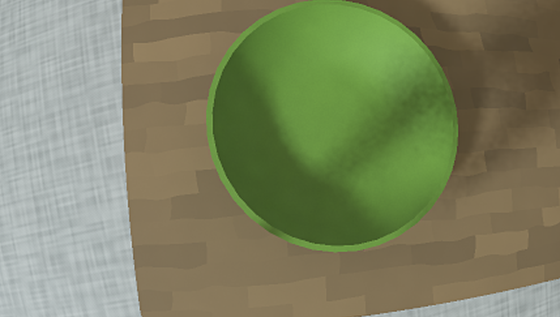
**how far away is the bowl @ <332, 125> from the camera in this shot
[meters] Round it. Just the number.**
0.22

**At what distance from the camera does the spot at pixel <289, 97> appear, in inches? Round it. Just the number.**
9

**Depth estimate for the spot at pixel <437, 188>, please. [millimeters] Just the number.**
200

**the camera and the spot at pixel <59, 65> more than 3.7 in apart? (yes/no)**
yes

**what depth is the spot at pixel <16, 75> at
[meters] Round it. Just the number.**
0.22

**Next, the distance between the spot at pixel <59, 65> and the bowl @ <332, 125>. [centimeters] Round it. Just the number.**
17

